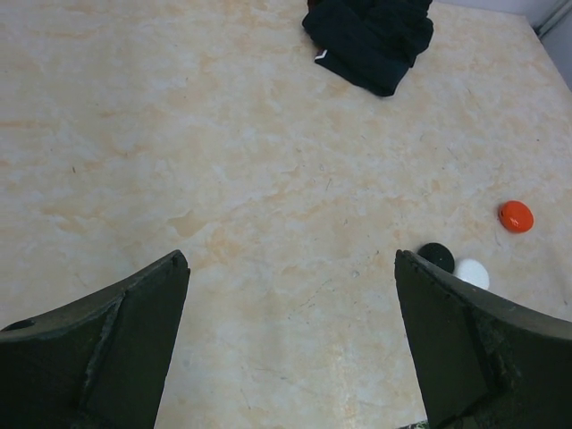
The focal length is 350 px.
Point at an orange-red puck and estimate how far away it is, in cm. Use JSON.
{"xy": [515, 216], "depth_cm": 49.6}
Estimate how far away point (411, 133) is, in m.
0.536
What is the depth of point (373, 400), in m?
0.360
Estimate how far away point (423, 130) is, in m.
0.546
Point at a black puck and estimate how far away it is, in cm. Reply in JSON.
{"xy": [433, 252], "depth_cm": 43.0}
